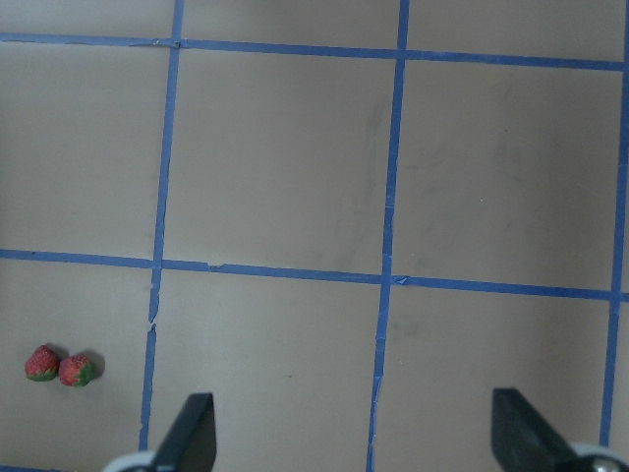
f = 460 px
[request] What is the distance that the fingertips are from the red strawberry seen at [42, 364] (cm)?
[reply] around 43.2 centimetres
